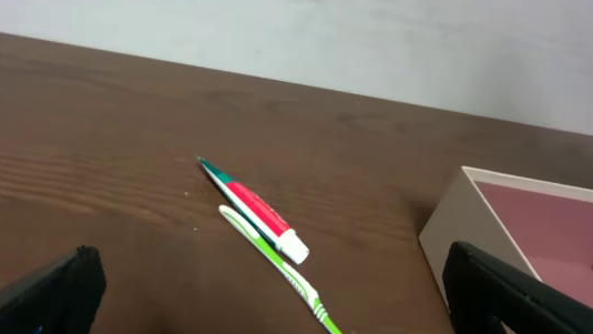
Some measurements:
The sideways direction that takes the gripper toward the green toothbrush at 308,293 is right.
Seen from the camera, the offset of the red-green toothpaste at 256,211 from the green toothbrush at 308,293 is 4.1 cm to the left, 5.3 cm up and 4.8 cm forward.
